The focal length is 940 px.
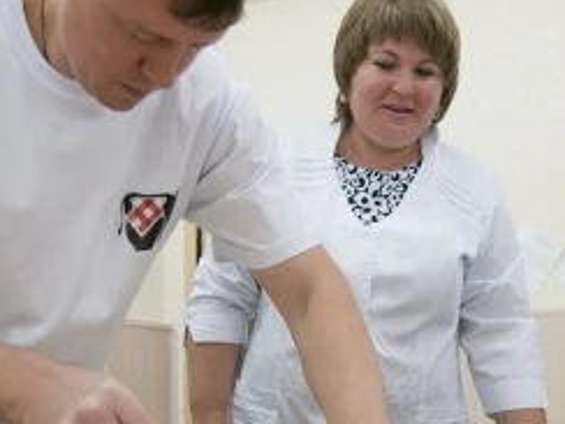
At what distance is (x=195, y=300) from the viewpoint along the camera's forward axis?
6.10 feet

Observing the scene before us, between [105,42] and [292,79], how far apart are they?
3895 millimetres

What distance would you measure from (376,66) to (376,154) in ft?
0.61

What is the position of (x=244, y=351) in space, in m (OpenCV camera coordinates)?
(-0.08, 0.28, 1.86)

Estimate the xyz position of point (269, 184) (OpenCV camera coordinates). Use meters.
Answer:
(-0.02, -0.04, 1.37)

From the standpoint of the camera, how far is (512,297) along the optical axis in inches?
71.9

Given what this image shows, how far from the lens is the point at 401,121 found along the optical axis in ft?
5.84

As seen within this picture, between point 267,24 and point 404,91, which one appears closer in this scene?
point 404,91

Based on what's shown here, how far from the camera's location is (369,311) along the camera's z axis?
173 cm

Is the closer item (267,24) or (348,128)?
(348,128)

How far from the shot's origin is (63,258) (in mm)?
1202

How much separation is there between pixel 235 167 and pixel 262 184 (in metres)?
0.05

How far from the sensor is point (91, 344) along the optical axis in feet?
4.17

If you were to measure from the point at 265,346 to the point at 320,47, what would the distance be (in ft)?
10.8

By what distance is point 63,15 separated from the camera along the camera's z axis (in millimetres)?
1129

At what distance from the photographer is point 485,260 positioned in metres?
1.82

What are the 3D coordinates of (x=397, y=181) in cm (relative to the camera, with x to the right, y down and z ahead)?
(23, -6, 184)

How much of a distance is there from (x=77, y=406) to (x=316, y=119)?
3996mm

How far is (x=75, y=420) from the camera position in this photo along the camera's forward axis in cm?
87

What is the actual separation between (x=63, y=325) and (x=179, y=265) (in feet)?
12.4
